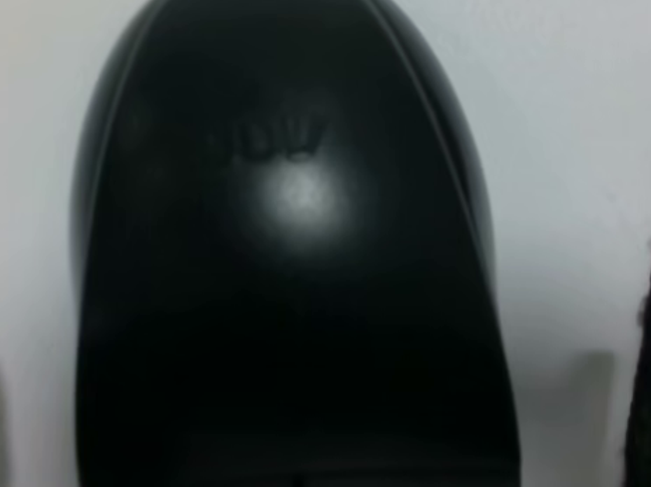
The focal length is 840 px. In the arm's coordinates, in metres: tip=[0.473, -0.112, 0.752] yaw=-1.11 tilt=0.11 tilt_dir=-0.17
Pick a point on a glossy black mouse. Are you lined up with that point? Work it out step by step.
Glossy black mouse: at (291, 354)
Going straight down, the gripper lands at: (307, 411)
Error right in the picture ≈ -0.004 m
Error up in the picture ≈ 0.020 m
Picture right, in the arm's axes = (cos(yaw), sin(yaw)) = (cos(-1.11), sin(-1.11)) = (0.445, -0.896)
Picture up, in the arm's axes = (-sin(yaw), cos(yaw)) = (0.896, 0.445)
Move = error right * picture right + error up * picture up = -0.004 * (0.445, -0.896) + 0.020 * (0.896, 0.445) = (0.016, 0.012) m
Target = tip + move = (0.473, -0.112) + (0.016, 0.012) = (0.489, -0.100) m
Distance to move = sqrt(0.016^2 + 0.012^2) = 0.02000 m
Lined up (within 0.02 m)? 0.02000 >= 0.02, so no
